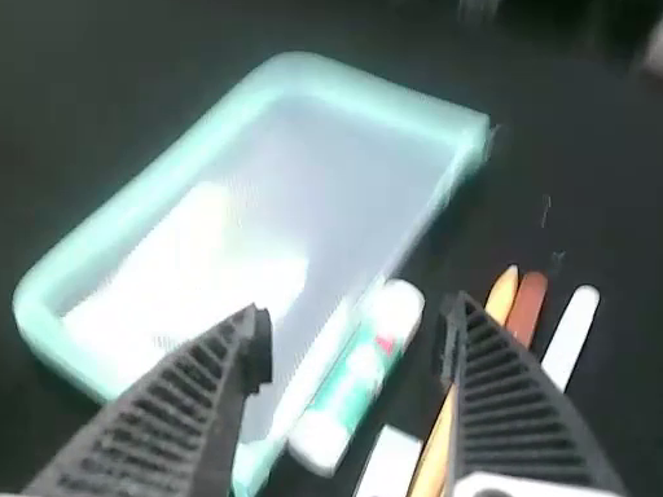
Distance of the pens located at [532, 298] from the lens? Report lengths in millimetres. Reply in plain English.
Relative to the camera, the pens located at [532, 298] sits at a depth of 278 mm.
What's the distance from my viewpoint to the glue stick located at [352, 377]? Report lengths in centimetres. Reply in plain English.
From the viewpoint of this photo, the glue stick located at [352, 377] is 25.0 cm away.
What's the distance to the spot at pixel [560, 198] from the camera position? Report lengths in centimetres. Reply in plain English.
The spot at pixel [560, 198] lies at roughly 33.0 cm from the camera.
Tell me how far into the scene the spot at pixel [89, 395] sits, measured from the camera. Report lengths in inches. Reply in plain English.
The camera is separated from the spot at pixel [89, 395] by 9.1 in.
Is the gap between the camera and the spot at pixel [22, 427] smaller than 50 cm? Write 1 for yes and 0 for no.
1
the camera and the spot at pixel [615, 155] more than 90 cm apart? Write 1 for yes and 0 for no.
0
